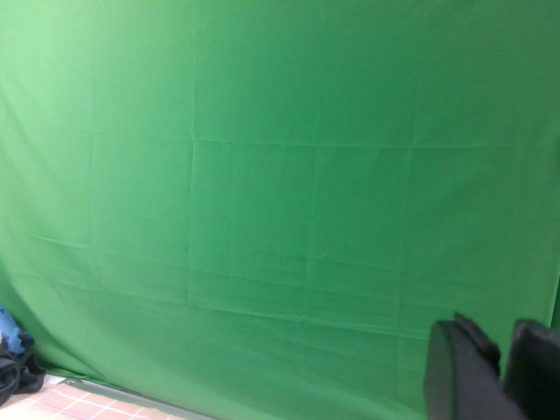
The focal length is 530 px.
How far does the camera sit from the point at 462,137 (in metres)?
0.622

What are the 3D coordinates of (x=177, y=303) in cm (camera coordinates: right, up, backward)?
(-14.9, -13.7, -77.3)

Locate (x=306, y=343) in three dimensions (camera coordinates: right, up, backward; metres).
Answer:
(0.036, -0.180, -0.712)

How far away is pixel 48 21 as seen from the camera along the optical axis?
2.711 ft

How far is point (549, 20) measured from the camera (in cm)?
57.8

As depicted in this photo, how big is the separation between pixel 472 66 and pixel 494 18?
56mm

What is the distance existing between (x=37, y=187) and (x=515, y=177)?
70.0 centimetres

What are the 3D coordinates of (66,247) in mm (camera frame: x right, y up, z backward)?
(-333, -59, -837)

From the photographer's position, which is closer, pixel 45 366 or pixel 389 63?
pixel 389 63

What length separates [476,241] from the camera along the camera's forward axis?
2.068 feet

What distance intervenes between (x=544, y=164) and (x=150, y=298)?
1.833 feet

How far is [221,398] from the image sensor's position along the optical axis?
762 millimetres

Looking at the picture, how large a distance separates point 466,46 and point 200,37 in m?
0.346

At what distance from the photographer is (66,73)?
81.7 centimetres

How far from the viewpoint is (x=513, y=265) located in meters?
0.621

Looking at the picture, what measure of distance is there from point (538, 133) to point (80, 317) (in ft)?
2.305

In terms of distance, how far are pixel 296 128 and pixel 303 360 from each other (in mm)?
312

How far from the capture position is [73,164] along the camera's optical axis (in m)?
0.820

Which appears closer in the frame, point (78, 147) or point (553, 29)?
point (553, 29)

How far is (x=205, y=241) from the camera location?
0.749 meters
